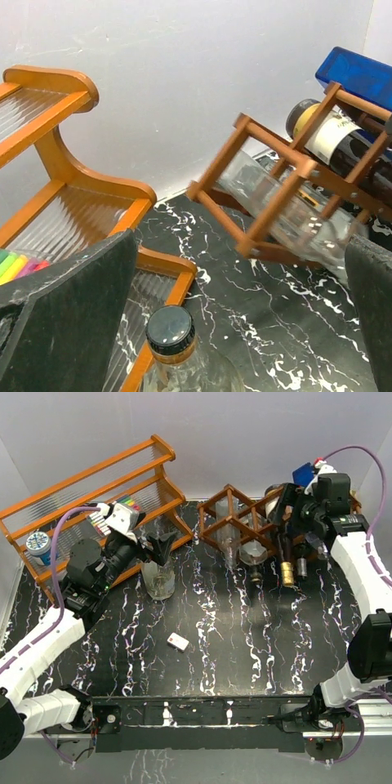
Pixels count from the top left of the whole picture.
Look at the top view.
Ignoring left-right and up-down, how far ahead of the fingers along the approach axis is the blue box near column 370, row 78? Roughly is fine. 38 cm
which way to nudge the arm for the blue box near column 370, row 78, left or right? right
